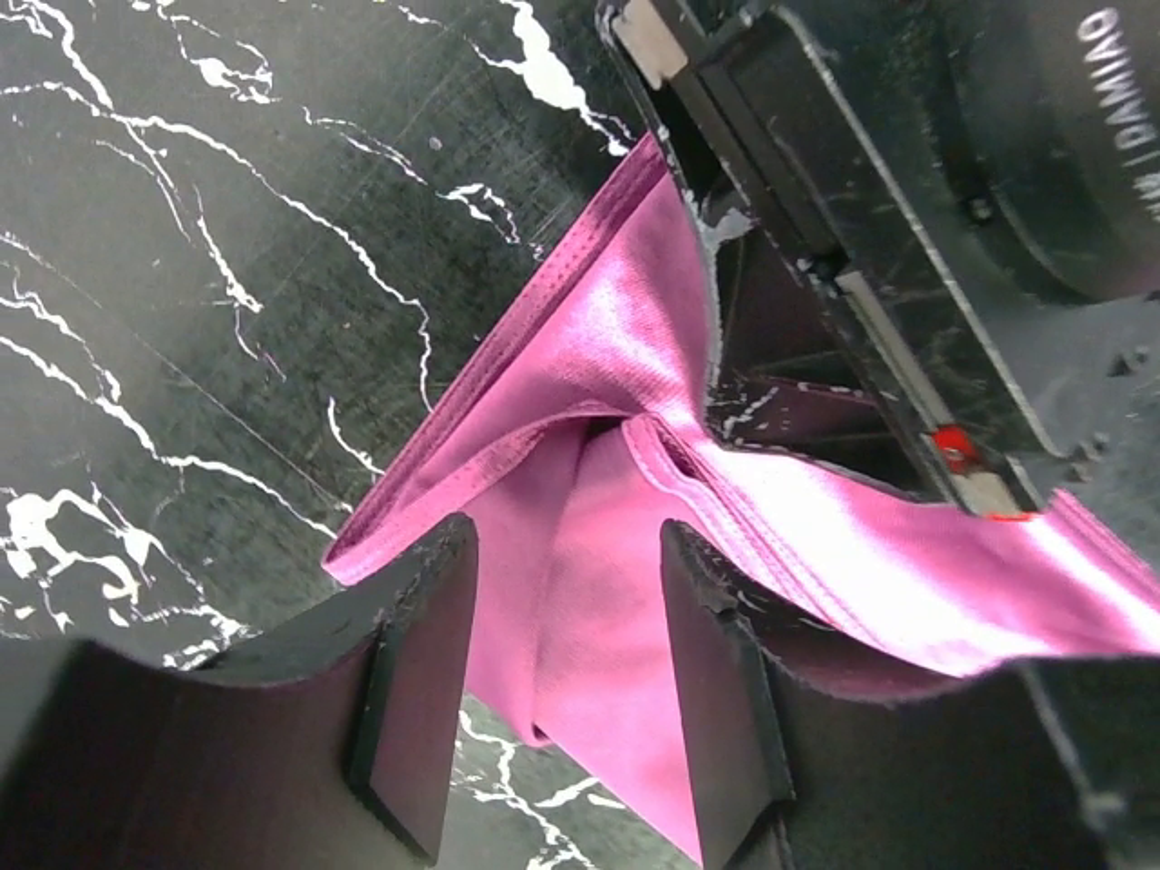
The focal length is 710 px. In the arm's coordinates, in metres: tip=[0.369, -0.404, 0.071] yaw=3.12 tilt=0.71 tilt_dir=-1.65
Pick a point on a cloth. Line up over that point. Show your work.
Cloth: pixel (566, 439)
Spot straight below the gripper: (566, 485)
Offset right in the image ~ 0.000 m
Offset up in the image ~ 0.013 m
Image right, in the arm's axes = (cos(yaw), sin(yaw)) = (cos(3.12), sin(3.12)) = (-1.000, 0.022)
Image up, in the arm's axes = (-sin(yaw), cos(yaw)) = (-0.022, -1.000)
Move = offset right * image right + offset up * image up = 0.000 * (-1.000, 0.022) + 0.013 * (-0.022, -1.000) = (0.000, -0.013) m
Goal = tip + move = (0.369, -0.404) + (0.000, -0.013) = (0.369, -0.417) m
Length of the move = sqrt(0.000**2 + (-0.013)**2) = 0.013 m
Already lined up (within 0.02 m)? 0.013 < 0.02, so yes
